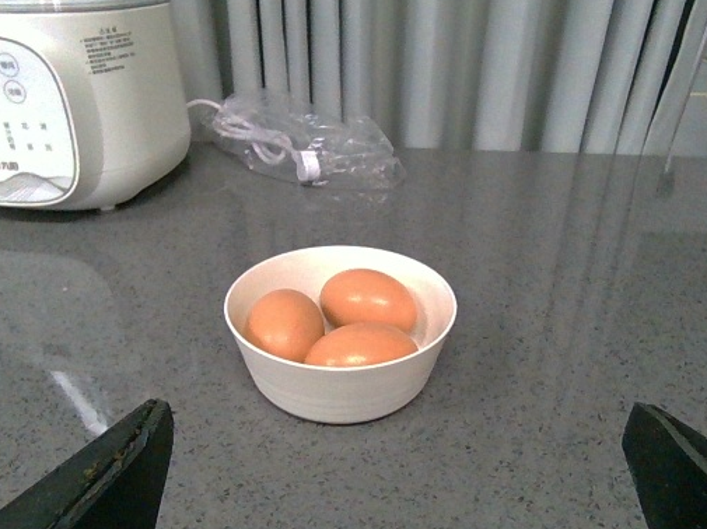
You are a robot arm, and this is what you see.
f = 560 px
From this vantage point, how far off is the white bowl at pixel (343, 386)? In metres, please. 0.245 m
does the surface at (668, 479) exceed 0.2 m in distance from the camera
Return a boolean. false
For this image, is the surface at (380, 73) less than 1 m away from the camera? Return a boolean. true
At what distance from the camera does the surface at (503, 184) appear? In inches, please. 23.2 in
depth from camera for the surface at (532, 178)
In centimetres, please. 60.4 cm
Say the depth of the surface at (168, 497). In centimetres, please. 23.1 cm
